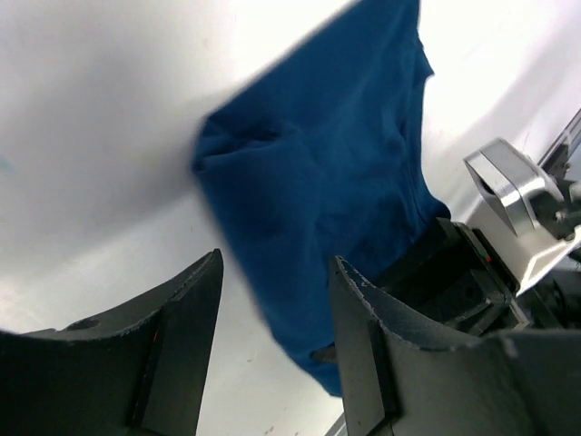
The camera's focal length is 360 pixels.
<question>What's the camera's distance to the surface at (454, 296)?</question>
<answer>204 millimetres</answer>
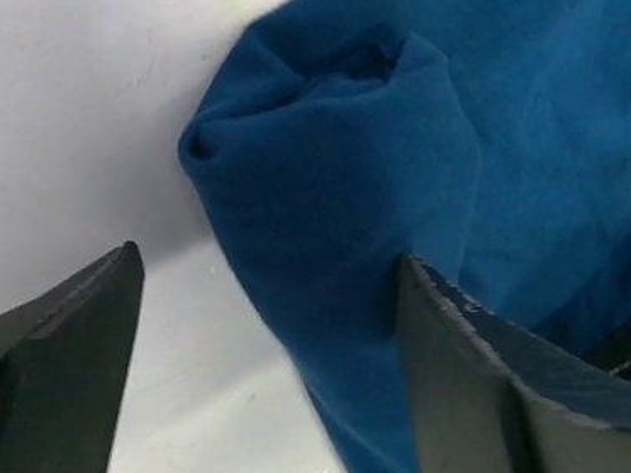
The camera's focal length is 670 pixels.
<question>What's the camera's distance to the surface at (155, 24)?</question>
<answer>143 millimetres</answer>
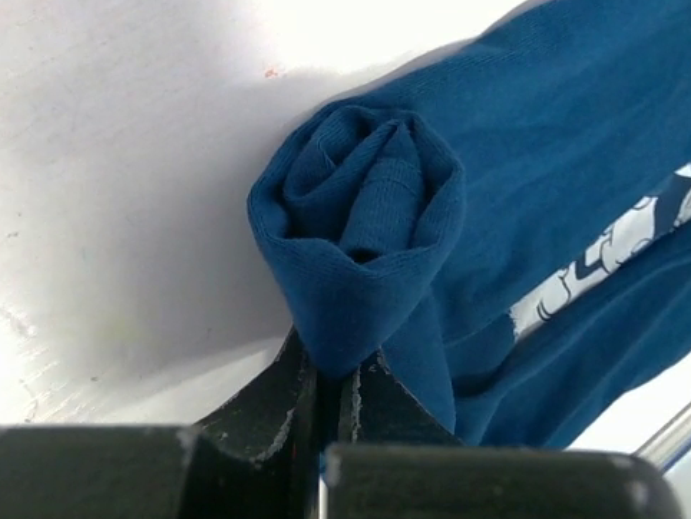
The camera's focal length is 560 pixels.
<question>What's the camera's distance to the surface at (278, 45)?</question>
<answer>111 millimetres</answer>
